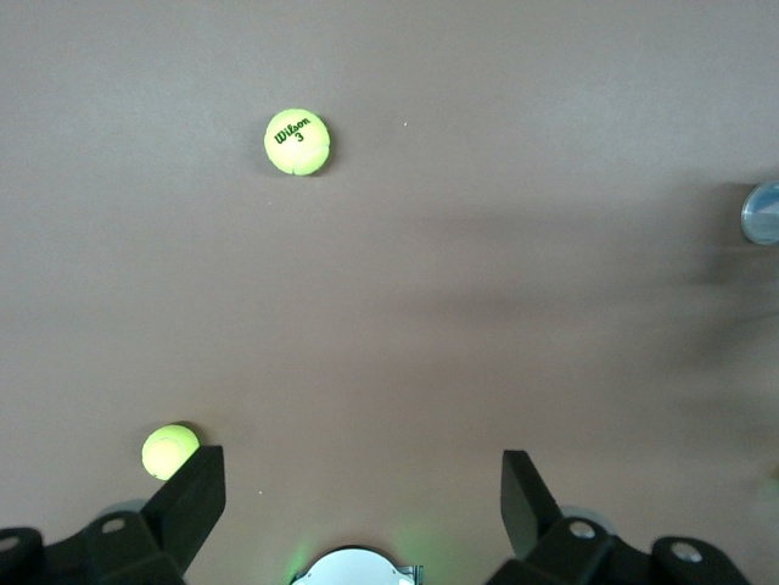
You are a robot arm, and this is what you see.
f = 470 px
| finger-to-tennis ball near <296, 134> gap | 15.8 inches |
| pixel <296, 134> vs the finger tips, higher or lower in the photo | higher |
